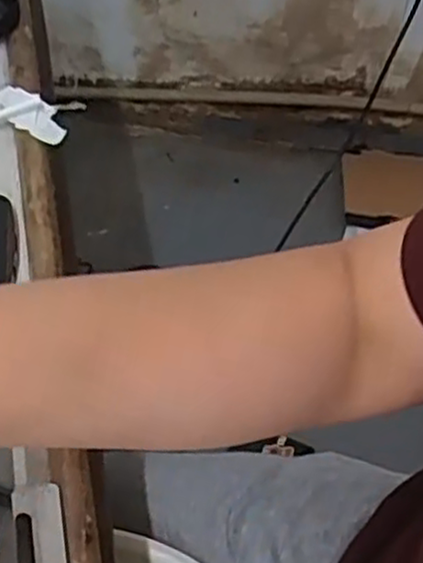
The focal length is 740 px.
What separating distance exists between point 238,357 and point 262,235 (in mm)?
1325

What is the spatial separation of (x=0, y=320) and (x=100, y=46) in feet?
4.75

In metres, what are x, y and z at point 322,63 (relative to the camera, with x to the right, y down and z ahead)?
(0.205, -0.403, 1.558)

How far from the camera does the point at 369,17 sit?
1430mm

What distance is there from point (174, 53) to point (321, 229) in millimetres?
451

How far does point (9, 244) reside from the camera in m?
0.47

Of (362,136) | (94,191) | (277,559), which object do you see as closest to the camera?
(277,559)

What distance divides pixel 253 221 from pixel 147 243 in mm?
218

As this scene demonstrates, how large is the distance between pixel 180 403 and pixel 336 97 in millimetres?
1439

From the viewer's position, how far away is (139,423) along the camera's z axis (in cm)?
24.7

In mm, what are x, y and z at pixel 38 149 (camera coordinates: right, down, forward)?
(-120, -89, 527)

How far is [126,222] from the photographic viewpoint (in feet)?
4.97

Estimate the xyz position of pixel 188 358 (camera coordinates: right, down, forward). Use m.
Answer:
(-0.008, 0.026, 0.249)

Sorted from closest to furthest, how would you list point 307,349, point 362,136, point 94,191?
point 307,349
point 94,191
point 362,136

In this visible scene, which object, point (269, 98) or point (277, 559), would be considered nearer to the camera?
point (277, 559)

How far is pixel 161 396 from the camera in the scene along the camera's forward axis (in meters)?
0.24

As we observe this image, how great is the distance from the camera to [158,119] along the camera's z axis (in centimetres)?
166.6

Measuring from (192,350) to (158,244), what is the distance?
1302 mm

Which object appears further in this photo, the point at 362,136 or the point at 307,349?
the point at 362,136

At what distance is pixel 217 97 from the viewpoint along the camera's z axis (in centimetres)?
162.1

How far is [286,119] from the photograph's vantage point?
1.66 m

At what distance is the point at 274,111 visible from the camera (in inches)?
64.51
